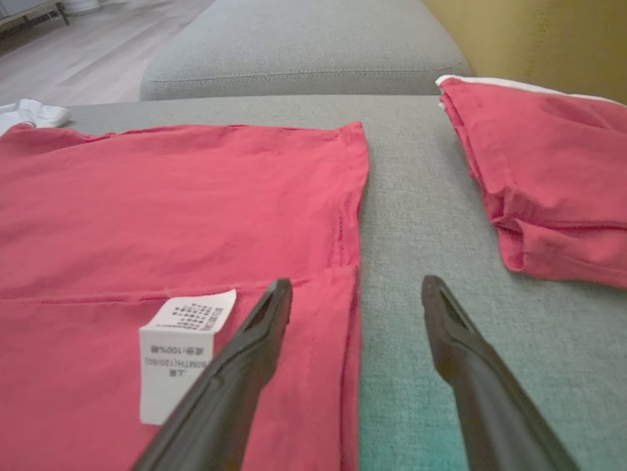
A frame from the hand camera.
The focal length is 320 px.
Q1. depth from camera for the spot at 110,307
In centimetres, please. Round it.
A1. I'd estimate 16 centimetres.

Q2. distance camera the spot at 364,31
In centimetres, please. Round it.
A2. Roughly 54 centimetres from the viewpoint.

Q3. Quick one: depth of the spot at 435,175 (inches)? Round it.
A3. About 8 inches from the camera.

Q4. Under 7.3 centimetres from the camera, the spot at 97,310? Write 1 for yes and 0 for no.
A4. 0

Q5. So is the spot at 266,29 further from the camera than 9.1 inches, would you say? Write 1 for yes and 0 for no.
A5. 1

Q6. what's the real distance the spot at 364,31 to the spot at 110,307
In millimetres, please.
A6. Around 561 millimetres.

